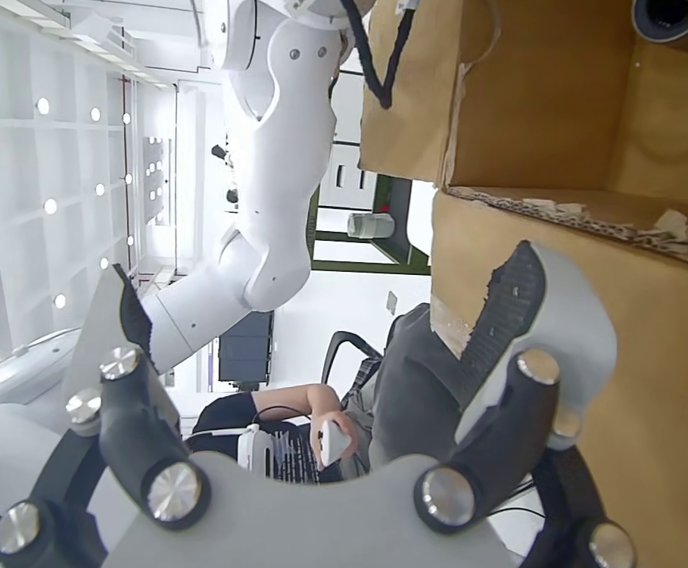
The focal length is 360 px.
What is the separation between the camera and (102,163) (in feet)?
19.603

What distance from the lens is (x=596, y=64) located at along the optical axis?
10.19 inches

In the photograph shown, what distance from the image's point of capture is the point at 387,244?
1.134 meters

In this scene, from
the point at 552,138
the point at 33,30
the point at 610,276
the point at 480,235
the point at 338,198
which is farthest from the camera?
the point at 33,30

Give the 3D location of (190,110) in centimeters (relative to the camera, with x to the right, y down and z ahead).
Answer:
(-268.8, -298.7, 575.6)

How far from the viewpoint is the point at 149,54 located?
5.632 metres

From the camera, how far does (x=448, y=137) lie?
0.874 feet

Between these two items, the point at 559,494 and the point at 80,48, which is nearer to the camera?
the point at 559,494

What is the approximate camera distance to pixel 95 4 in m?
4.423

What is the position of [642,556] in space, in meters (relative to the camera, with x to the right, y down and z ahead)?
(0.115, 0.106, 0.141)

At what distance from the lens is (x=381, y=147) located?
0.352 m

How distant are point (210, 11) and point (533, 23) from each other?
0.232 meters

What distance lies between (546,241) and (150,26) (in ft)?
21.725

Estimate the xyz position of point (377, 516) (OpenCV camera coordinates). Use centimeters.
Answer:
(0.5, 3.7, 6.0)

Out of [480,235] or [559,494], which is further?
[480,235]

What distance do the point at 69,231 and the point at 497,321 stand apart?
22.982 feet

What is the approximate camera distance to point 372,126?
0.362 meters

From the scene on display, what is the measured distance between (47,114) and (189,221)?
265.1cm

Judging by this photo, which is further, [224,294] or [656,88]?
[224,294]

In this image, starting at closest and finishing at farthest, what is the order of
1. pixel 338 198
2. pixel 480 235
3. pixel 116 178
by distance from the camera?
pixel 480 235, pixel 338 198, pixel 116 178

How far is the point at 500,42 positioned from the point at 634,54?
11.8cm

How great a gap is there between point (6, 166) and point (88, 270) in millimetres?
2115

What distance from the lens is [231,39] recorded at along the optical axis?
0.209 metres
